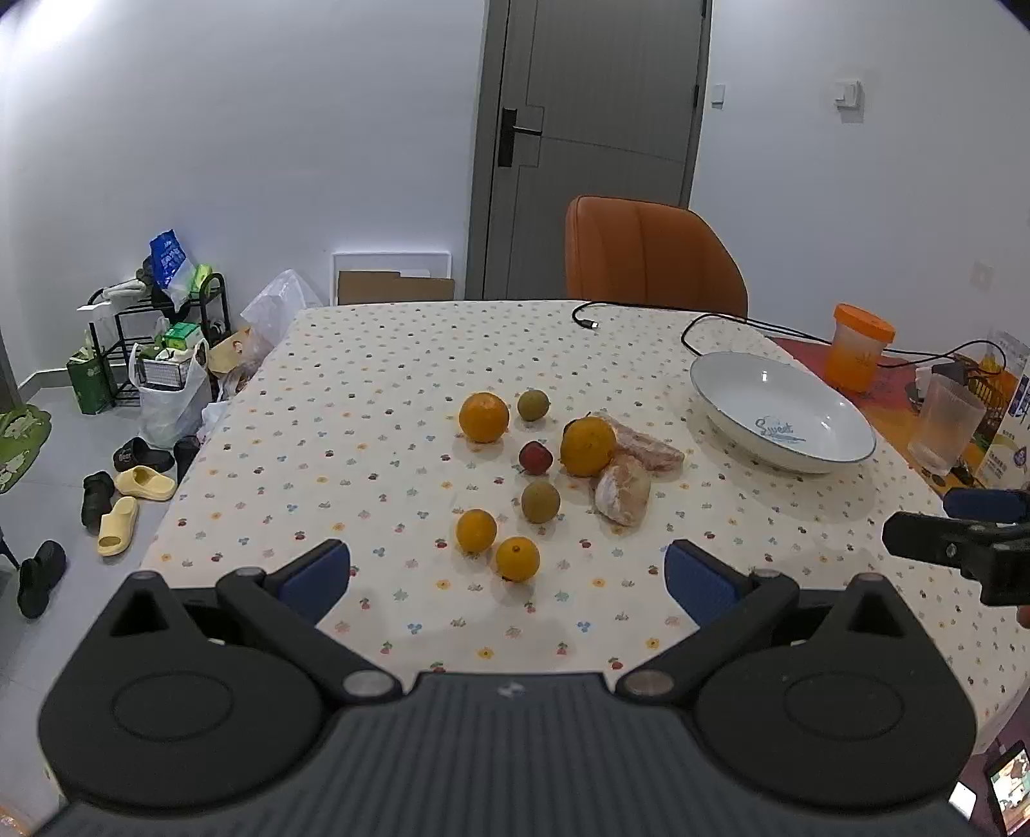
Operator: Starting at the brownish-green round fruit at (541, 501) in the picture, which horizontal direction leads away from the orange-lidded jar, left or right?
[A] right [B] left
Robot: [B]
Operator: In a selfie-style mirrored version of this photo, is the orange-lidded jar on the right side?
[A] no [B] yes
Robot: [A]
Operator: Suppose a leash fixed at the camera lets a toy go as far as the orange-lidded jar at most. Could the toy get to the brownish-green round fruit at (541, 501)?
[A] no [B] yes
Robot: [B]
